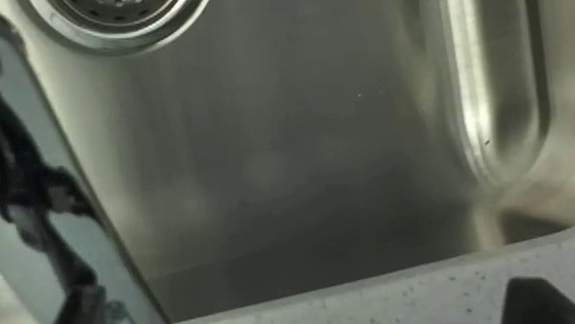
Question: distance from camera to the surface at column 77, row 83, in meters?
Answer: Roughly 0.431 m from the viewpoint.

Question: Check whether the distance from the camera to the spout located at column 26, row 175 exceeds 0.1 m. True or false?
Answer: true

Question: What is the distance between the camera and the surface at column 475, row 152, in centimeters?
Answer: The surface at column 475, row 152 sits about 45.0 cm away.

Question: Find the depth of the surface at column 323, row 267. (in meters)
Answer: Somewhere near 0.437 m.

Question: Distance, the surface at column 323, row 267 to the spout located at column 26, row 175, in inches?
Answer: About 12.1 in apart.

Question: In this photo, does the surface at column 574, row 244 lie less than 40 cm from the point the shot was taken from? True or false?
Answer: true

